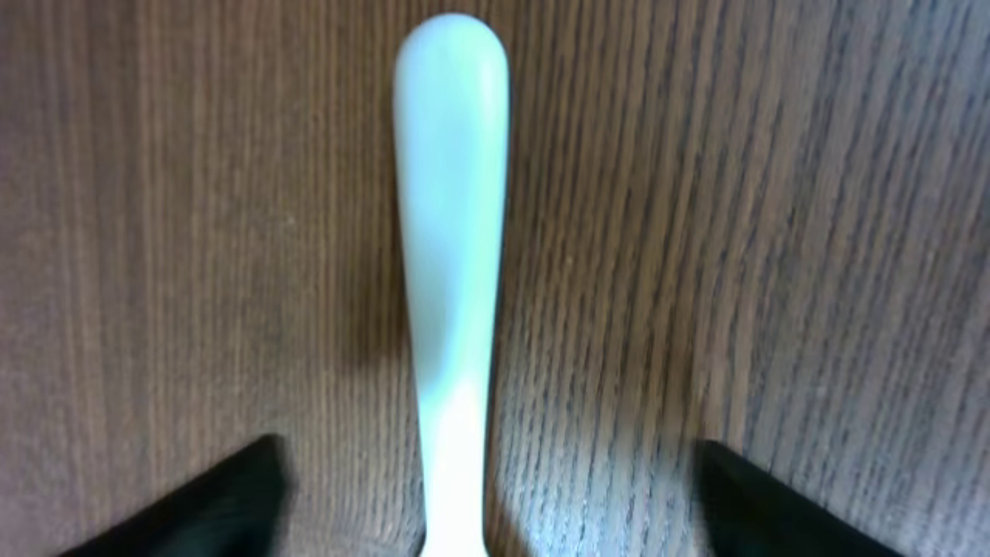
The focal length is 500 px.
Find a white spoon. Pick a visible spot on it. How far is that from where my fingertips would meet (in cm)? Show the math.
Where the fingertips would meet: pixel (489, 461), depth ≈ 9.5 cm
White spoon: pixel (452, 67), depth ≈ 9.2 cm
Forward = object depth − fingertip depth = 9.2 − 9.5 = -0.3 cm
Right of the fingertips ≈ -0.7 cm
Down from the fingertips ≈ -7.3 cm
Total distance = √(forward² + right² + down²) = √((-0.3)² + (-0.7)² + (-7.3)²) = 7.3 cm
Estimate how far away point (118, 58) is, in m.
0.114
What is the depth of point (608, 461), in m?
0.100
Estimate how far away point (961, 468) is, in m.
0.085
